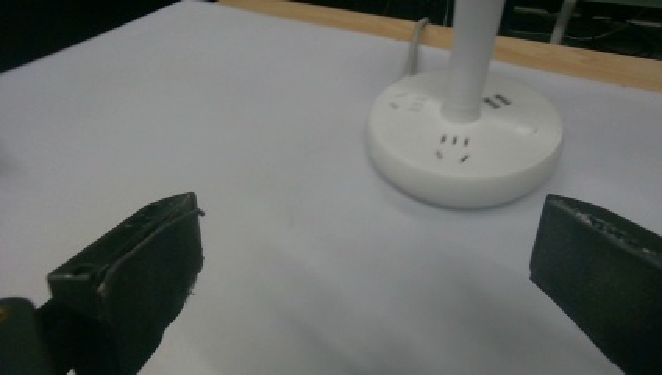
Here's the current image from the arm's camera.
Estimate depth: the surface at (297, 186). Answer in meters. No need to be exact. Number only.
0.23
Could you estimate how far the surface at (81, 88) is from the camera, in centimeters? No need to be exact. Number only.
37
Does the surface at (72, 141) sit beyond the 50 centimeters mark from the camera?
No
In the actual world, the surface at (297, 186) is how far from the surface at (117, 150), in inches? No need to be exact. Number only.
7
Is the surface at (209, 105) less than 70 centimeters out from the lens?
Yes
